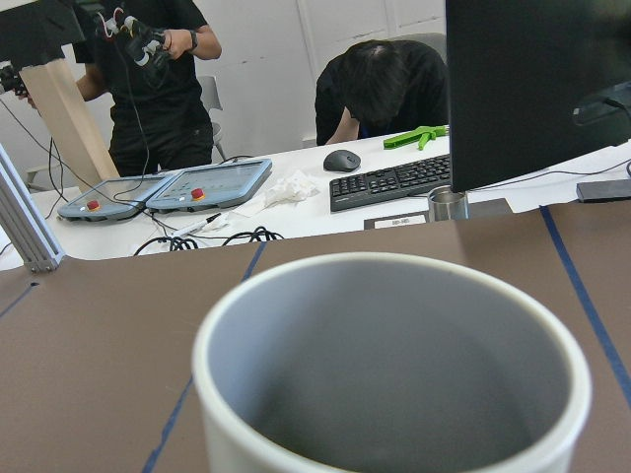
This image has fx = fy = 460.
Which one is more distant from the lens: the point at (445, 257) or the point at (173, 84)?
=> point at (173, 84)
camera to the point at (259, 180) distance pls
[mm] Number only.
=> 1162
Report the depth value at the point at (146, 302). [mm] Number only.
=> 639
